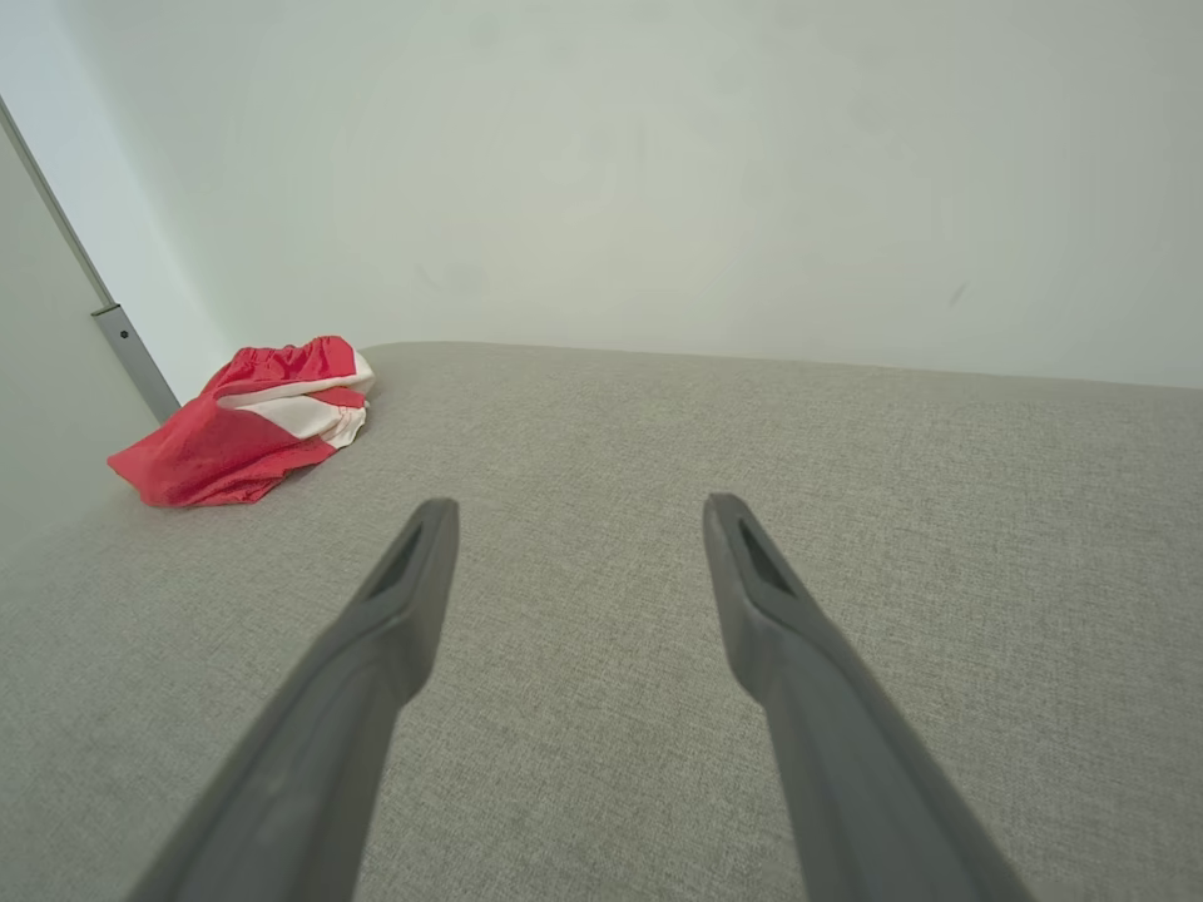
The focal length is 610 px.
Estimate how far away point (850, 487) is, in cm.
27.2
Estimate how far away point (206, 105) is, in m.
0.775
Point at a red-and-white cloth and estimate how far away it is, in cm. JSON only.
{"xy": [276, 415], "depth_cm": 37.4}
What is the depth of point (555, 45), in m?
0.526
